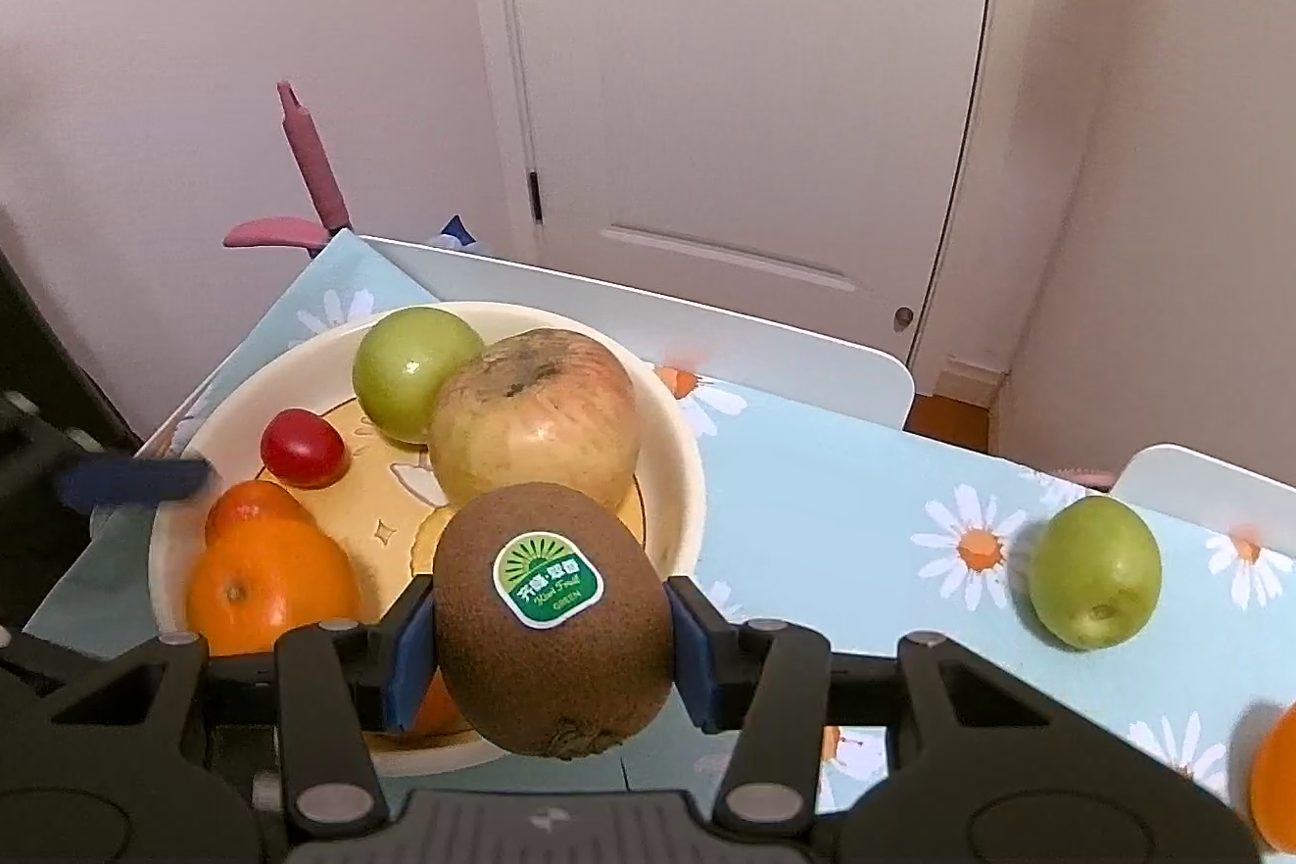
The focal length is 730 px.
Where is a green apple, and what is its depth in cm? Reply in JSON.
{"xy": [1094, 574], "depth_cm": 18.5}
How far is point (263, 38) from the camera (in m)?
0.764
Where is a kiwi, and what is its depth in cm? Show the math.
Pixel: (550, 604)
Edges: (436, 624), (670, 616)
Apparent size = √((670 - 436)² + (624 - 616)²) = 234 px
Actual size ≈ 4.1 cm
Depth = focal length × actual size / apparent size = 730 × 4.1 / 234 = 12.8 cm
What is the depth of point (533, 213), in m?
1.414
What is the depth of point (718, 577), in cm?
25.1
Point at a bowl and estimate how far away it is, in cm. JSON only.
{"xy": [387, 511], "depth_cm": 27.7}
